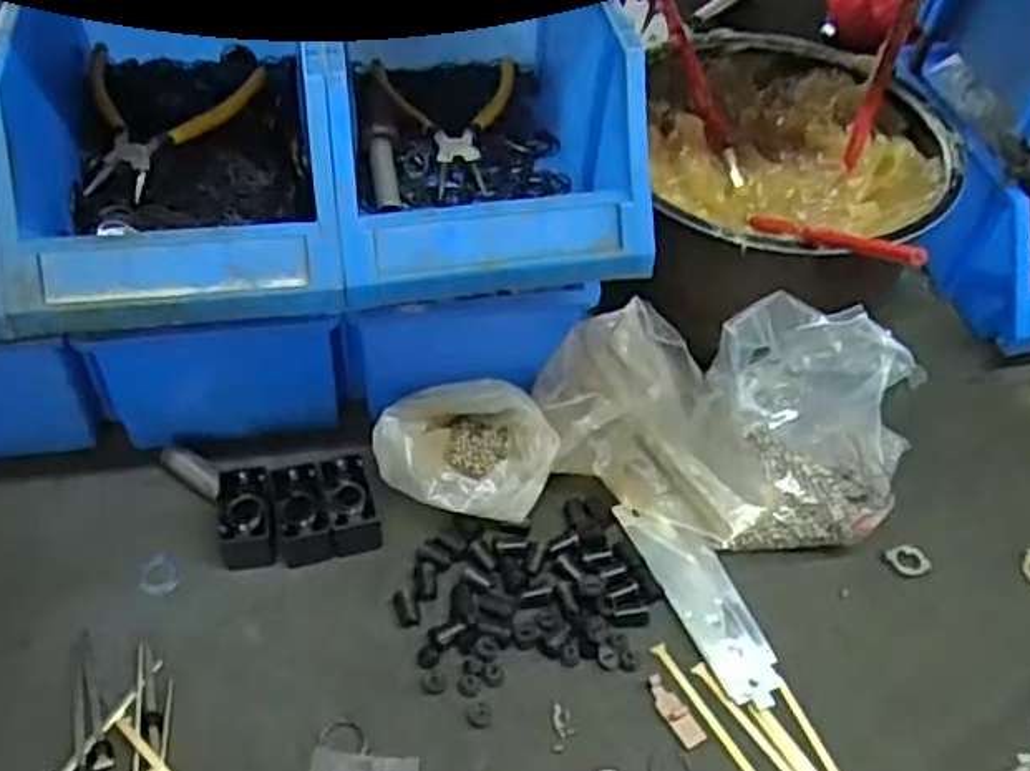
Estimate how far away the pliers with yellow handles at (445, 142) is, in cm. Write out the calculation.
Opposite edges: (369, 73), (517, 73)
Actual size ≈ 9.1 cm
Size in pixels = 517 - 369 = 148 px
Focal length ≈ 930 px
Distance = focal length × actual size / size in pixels = 930 × 9.1 / 148 = 57.2 cm
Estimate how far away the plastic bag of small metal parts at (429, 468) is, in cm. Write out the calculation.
Opposite edges: (371, 446), (559, 446)
Actual size ≈ 11.5 cm
Size in pixels = 559 - 371 = 188 px
Distance = focal length × actual size / size in pixels = 930 × 11.5 / 188 = 56.9 cm
